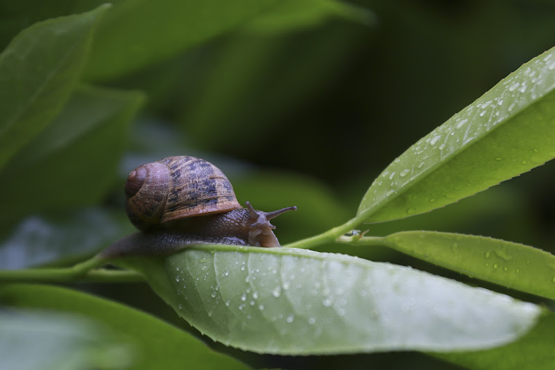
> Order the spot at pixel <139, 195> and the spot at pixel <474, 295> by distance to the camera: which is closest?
The spot at pixel <474, 295>
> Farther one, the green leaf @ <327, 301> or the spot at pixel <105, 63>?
The spot at pixel <105, 63>
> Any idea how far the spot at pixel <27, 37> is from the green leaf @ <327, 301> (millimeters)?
114 millimeters
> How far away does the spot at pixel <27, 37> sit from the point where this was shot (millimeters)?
240 millimeters
